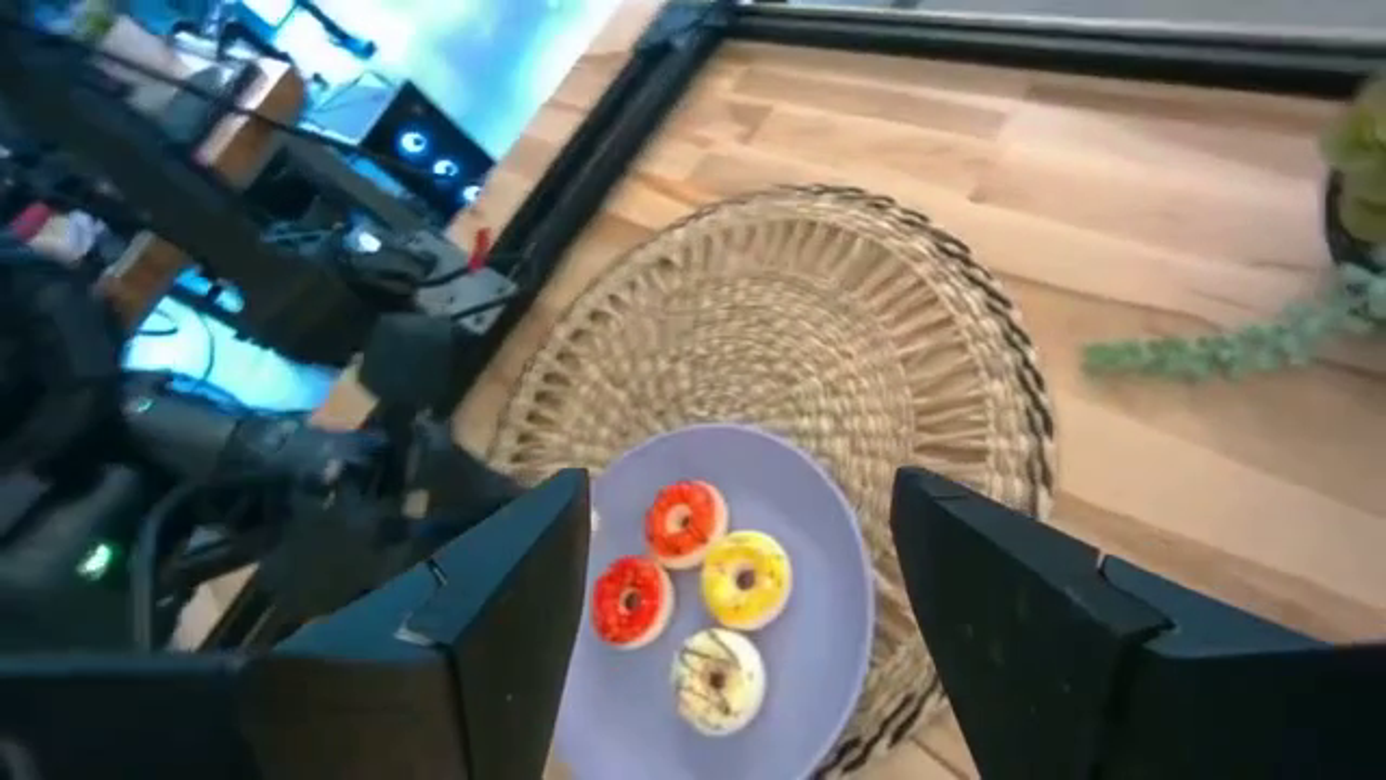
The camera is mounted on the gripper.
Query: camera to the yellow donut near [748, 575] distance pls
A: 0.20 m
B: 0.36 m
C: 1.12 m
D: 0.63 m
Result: B
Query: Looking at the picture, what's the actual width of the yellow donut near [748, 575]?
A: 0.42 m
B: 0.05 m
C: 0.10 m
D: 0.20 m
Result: B
